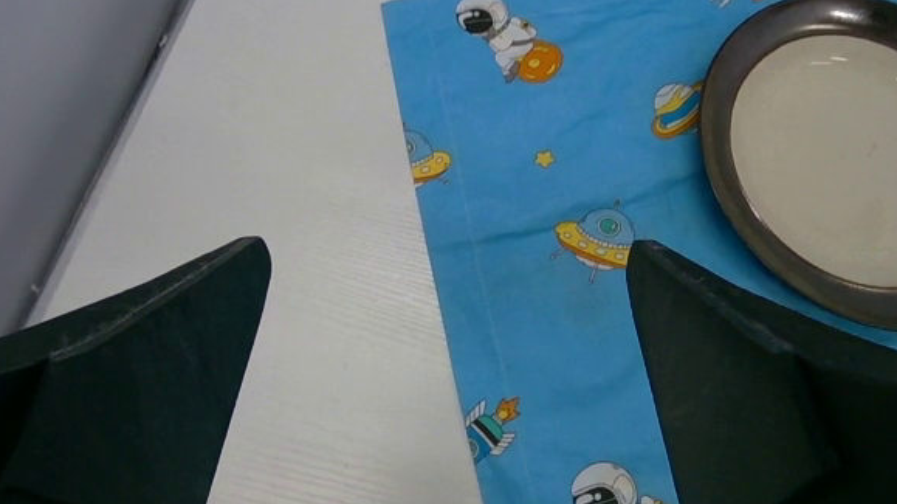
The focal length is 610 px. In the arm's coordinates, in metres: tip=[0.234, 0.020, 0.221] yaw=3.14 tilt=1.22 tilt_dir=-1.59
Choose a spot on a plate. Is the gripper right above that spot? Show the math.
Plate: pixel (849, 149)
Where the gripper would land: (441, 333)
Offset right in the image ≈ 0.266 m
Offset up in the image ≈ 0.118 m
Image right, in the arm's axes = (cos(yaw), sin(yaw)) = (cos(3.14), sin(3.14)) = (-1.000, 0.002)
Image up, in the arm's axes = (-sin(yaw), cos(yaw)) = (-0.002, -1.000)
Move = offset right * image right + offset up * image up = 0.266 * (-1.000, 0.002) + 0.118 * (-0.002, -1.000) = (-0.266, -0.117) m
Target = tip + move = (0.234, 0.020) + (-0.266, -0.117) = (-0.032, -0.097) m
Length of the move = sqrt((-0.266)^2 + (-0.117)^2) = 0.291 m
Lined up (within 0.02 m)? 0.291 >= 0.02, so no
